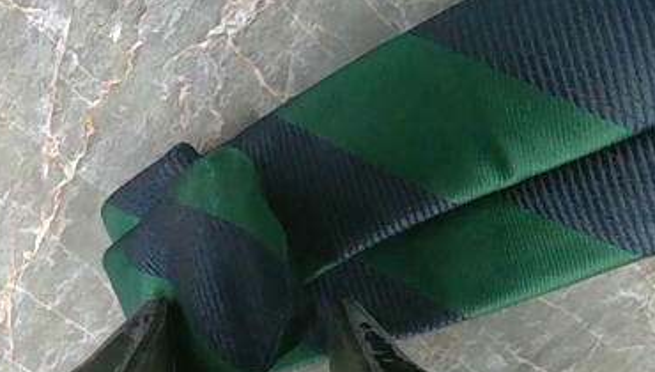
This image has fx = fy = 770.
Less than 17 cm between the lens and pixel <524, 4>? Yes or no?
yes
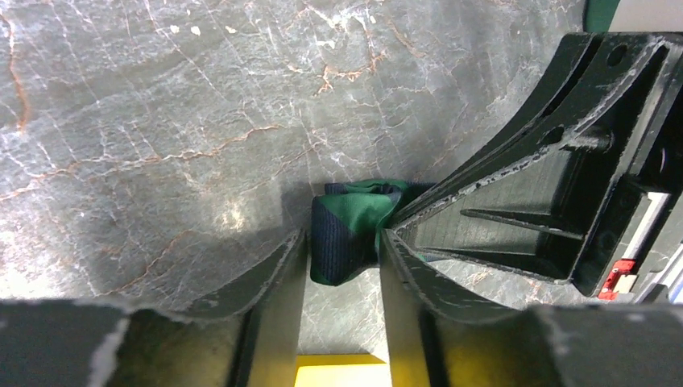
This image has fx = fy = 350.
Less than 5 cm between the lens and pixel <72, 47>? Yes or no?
no
